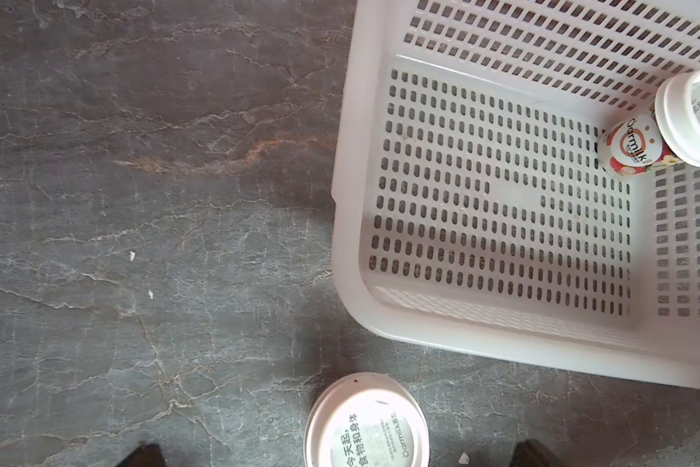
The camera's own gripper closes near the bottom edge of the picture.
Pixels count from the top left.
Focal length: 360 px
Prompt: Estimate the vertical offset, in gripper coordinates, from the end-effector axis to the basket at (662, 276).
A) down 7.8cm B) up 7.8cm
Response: A) down 7.8cm

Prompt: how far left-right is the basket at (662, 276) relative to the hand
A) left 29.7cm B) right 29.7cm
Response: B) right 29.7cm

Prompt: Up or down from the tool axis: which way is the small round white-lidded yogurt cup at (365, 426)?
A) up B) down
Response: B) down

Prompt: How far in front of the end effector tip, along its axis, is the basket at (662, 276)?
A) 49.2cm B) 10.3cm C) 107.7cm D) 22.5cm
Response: D) 22.5cm

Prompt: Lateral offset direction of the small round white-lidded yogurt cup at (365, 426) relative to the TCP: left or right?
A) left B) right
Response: B) right

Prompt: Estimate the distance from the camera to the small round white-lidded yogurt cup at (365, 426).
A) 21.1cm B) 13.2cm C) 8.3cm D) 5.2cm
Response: A) 21.1cm

